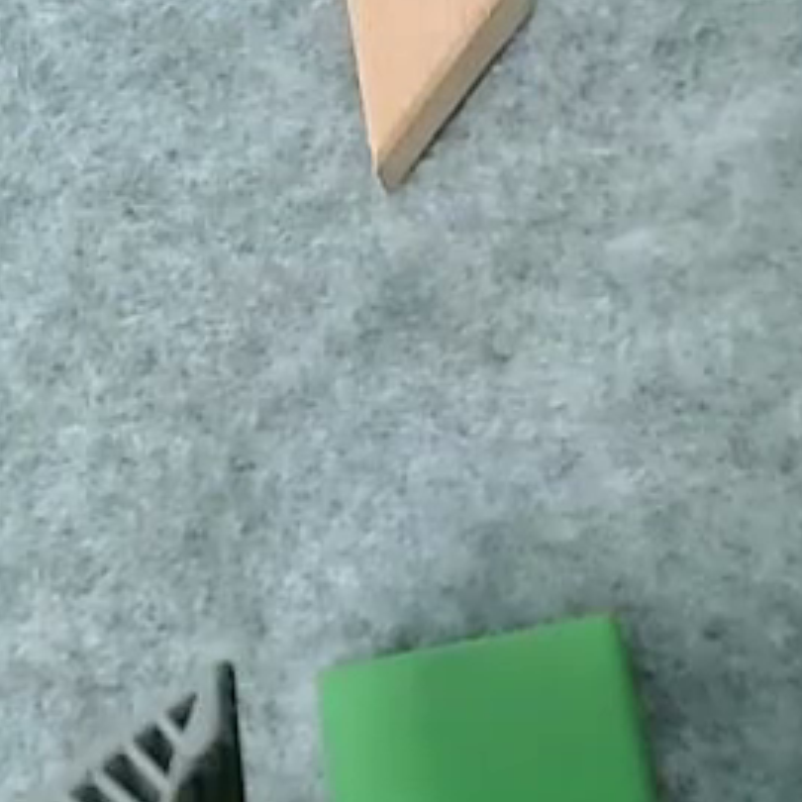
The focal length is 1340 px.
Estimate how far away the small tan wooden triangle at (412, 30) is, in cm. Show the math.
Actual size ≈ 2.4 cm
Endpoints: (350, 40), (526, 13)
Size in the image = sqrt((526 - 350)^2 + (40 - 13)^2) = 178 px
Depth = focal length * actual size / size in the image = 1340 * 2.4 / 178 = 18.1 cm
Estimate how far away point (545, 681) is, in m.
0.146
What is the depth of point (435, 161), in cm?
17.7
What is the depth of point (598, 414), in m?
0.162
